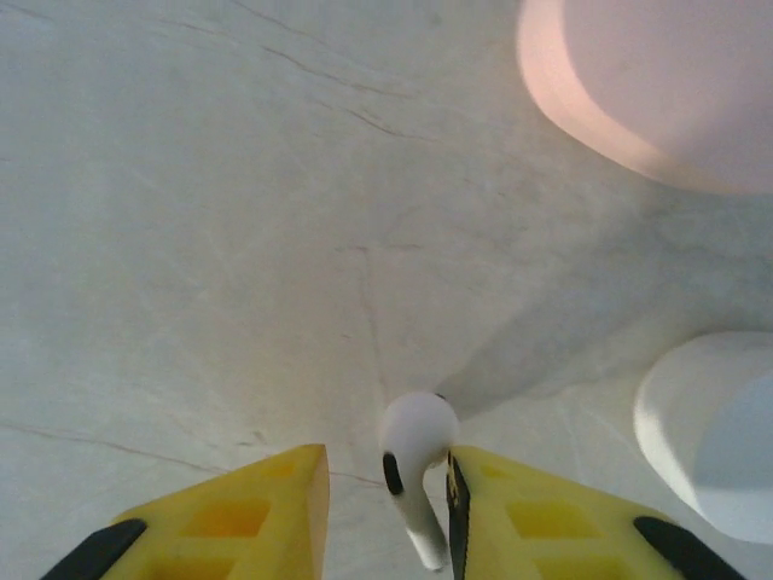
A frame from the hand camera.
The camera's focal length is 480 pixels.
fingertip distance (the small white plastic earbud @ 419,423) (metres) ... 0.015
